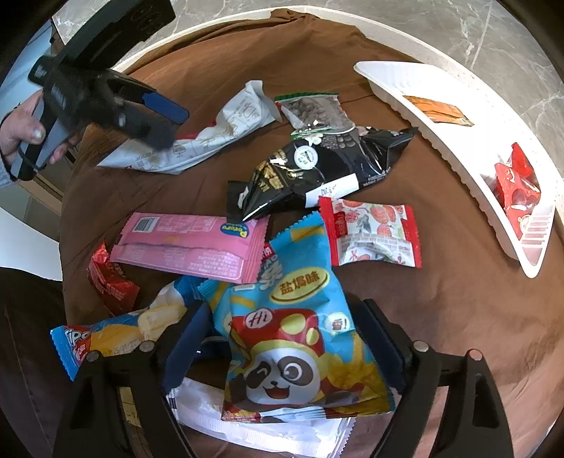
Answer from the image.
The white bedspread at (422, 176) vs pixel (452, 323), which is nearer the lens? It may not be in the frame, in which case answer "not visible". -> not visible
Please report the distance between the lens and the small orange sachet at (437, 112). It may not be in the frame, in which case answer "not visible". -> ~17 cm.
